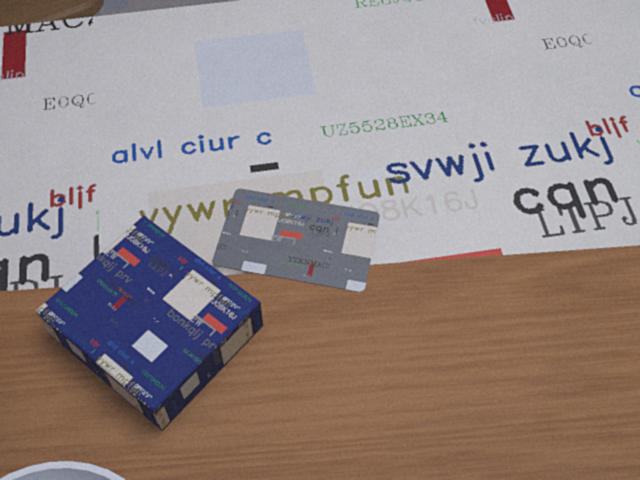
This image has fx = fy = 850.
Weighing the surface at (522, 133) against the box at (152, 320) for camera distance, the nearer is the box at (152, 320).
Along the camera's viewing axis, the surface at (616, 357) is 440 mm out.
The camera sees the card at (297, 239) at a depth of 478 mm.
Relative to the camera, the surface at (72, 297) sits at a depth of 427 mm.
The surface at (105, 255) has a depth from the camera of 440 mm.
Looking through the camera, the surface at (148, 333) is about 416 mm away.
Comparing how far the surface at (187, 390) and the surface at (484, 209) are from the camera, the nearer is the surface at (187, 390).
